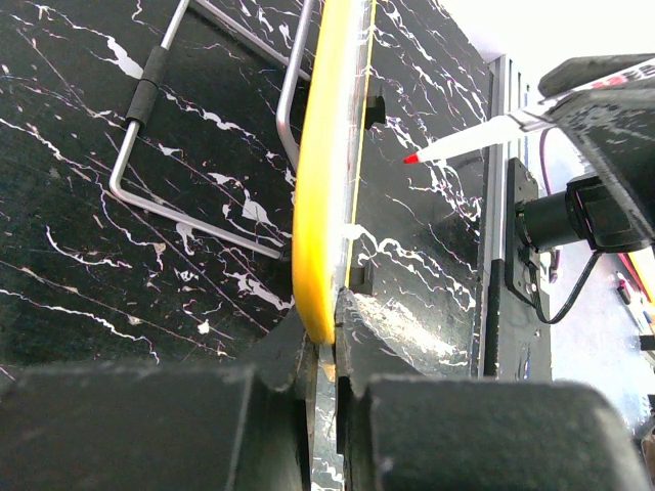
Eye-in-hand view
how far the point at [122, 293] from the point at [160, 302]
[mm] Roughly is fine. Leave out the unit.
19

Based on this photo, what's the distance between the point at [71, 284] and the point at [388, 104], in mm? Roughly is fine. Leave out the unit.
311

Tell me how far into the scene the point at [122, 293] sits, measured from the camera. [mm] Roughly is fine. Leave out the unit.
195

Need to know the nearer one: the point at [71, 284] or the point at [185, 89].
point at [71, 284]

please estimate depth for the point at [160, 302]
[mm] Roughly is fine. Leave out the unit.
206

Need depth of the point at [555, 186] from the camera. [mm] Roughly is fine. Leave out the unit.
631

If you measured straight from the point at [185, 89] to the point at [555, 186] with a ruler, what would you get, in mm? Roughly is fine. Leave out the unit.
593

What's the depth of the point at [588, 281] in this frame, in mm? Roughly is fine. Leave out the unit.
637

